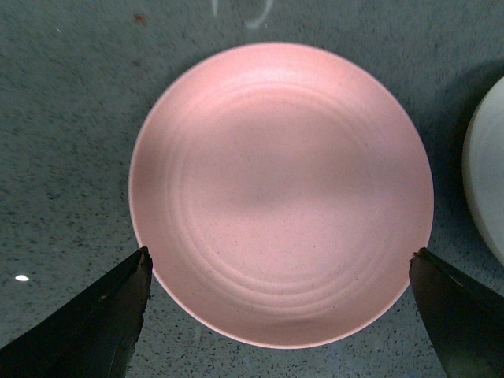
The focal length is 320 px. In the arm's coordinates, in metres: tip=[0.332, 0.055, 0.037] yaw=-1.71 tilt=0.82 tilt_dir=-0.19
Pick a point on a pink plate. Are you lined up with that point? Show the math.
Pink plate: at (282, 202)
Spot straight below the gripper: (249, 275)
Error right in the image ≈ 0.024 m
Error up in the image ≈ 0.055 m
Image right, in the arm's axes = (cos(yaw), sin(yaw)) = (cos(-1.71), sin(-1.71)) = (-0.139, -0.990)
Image up, in the arm's axes = (-sin(yaw), cos(yaw)) = (0.990, -0.139)
Move = error right × image right + error up × image up = 0.024 × (-0.139, -0.990) + 0.055 × (0.990, -0.139) = (0.051, -0.031) m
Target = tip + move = (0.332, 0.055) + (0.051, -0.031) = (0.383, 0.024) m
Distance to move = √(0.051² + (-0.031)²) = 0.060 m
Lined up (within 0.02 m)? 0.060 ≥ 0.02, so no
